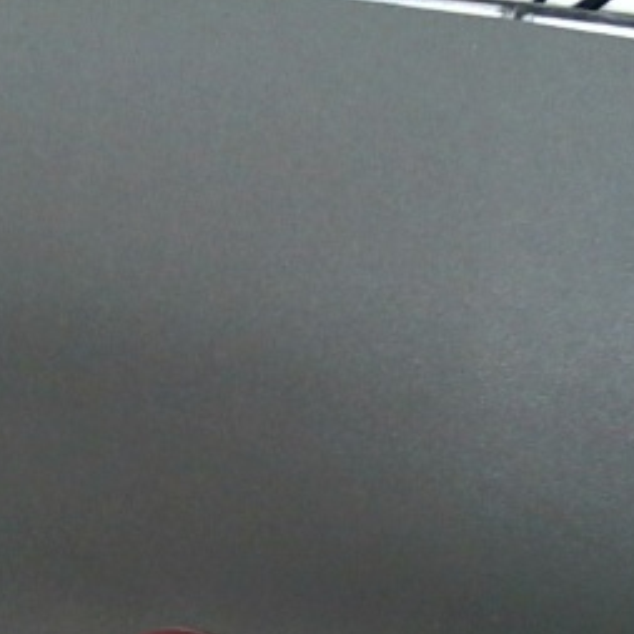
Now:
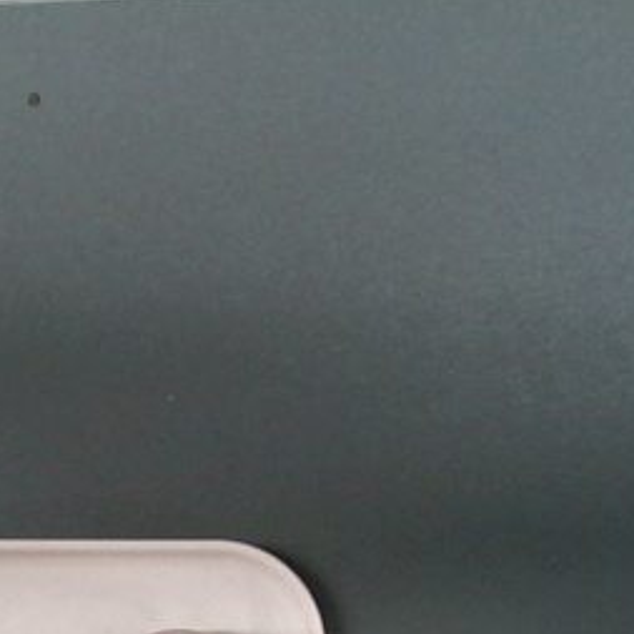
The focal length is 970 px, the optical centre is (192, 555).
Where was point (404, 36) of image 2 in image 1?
[79, 15]
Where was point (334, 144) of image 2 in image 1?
out of view
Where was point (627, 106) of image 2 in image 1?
[296, 128]
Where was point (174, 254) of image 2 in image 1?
out of view
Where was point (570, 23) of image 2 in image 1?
[251, 32]
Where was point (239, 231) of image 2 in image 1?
out of view
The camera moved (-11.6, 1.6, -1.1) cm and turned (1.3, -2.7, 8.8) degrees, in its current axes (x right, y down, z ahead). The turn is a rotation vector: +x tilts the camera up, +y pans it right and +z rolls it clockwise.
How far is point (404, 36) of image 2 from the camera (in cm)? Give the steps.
In image 1: (79, 15)
Lens distortion: small
Corrected for the turn = (79, 15) rotated by (-1.3, 2.7, -8.8) degrees = (48, 66)
Shift in x = 48 − 404 = -356 px
Pixels from centre = 48 − 192 = -144 px
Depth = (focal length × move right − pixels from centre × move ahead) / shift = (970 × (-11.6) − (-144) × (-1.1)) / (-356) = (-11252 − 158.4) / (-356) = -11410.4 / (-356) = 32.1 cm
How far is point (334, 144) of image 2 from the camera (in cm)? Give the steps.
In image 1: out of view, so can't triangulate
Depth by eye ≈ 31.9 cm
